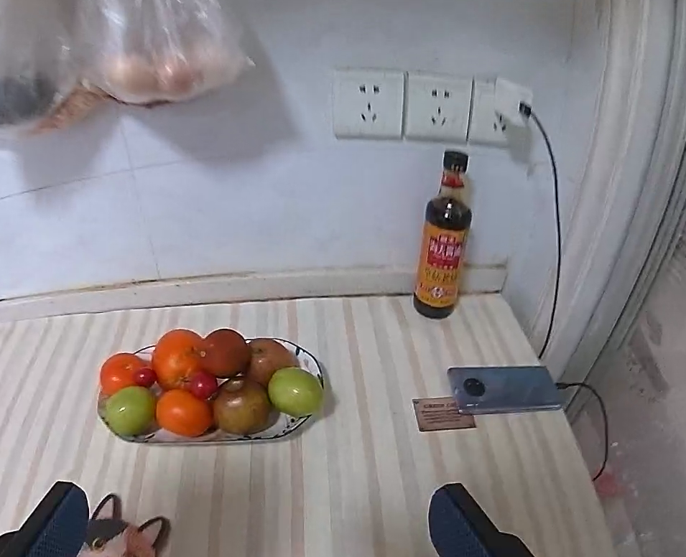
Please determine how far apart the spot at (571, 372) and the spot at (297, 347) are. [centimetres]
About 44.4 cm apart.
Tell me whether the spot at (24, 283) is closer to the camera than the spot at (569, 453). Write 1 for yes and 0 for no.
0
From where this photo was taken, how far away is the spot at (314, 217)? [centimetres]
About 61.7 cm from the camera.
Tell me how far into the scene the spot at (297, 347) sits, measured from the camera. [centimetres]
It's roughly 55.7 cm from the lens.
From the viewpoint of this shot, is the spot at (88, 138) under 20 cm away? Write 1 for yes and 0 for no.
0
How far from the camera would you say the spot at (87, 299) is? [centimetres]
Looks like 62.4 cm.
